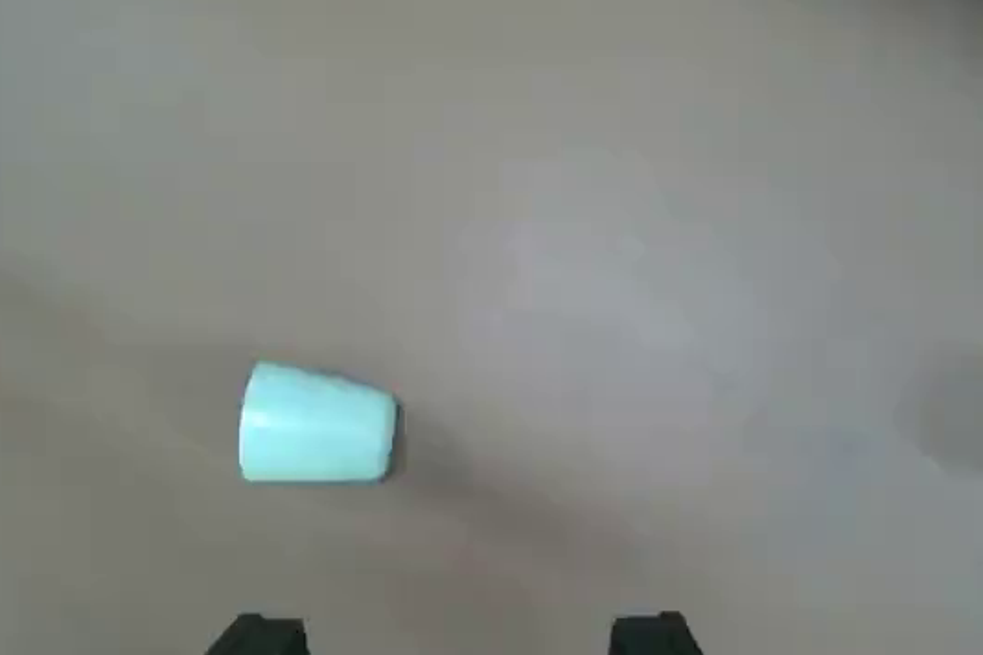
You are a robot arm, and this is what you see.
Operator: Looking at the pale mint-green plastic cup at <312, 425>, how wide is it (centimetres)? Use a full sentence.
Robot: To fit around the pale mint-green plastic cup at <312, 425>, the fingers should spread 9.0 centimetres.
